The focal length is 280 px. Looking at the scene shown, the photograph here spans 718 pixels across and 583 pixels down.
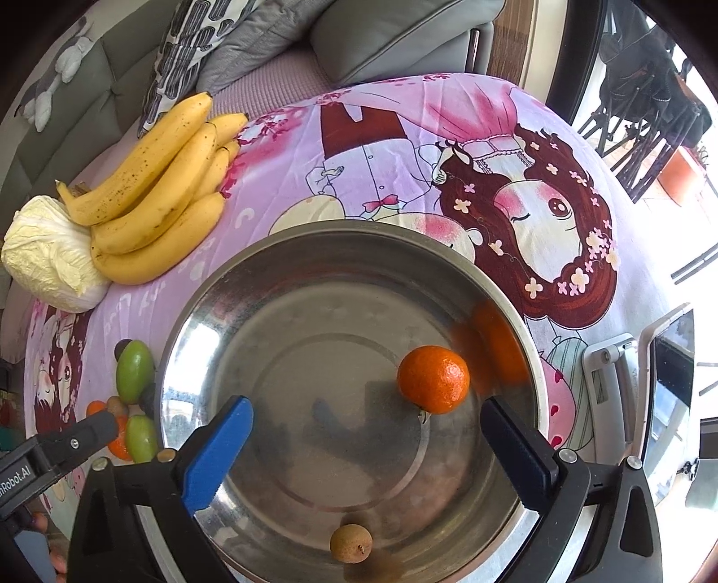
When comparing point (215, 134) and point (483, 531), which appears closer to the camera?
point (483, 531)

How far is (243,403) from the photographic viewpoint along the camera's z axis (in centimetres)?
9.8

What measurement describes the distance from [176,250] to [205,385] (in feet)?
0.429

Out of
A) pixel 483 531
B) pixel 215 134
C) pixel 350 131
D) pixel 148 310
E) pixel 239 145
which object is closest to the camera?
pixel 483 531

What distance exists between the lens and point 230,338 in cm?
17.5

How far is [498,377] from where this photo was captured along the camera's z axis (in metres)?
0.138

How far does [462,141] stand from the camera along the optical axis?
20.4cm

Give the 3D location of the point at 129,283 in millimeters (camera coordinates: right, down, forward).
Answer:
(-239, -34, 204)

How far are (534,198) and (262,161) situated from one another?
254 mm

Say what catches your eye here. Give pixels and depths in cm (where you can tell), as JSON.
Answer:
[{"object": "steel bowl", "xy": [215, 287], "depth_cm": 15.9}, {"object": "longan", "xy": [351, 543], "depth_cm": 11.2}, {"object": "stand", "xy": [663, 381]}, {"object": "tangerine", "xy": [434, 379], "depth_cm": 12.4}]

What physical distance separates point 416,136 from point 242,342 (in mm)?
231

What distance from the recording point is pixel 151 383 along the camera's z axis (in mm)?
173

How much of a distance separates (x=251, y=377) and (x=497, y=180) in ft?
0.774

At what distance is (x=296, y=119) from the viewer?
9.98 inches

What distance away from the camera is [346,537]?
11.6cm

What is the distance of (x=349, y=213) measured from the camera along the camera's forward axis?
190mm

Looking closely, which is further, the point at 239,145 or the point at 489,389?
the point at 239,145

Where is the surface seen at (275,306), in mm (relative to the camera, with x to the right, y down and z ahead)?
(-60, -7, 180)
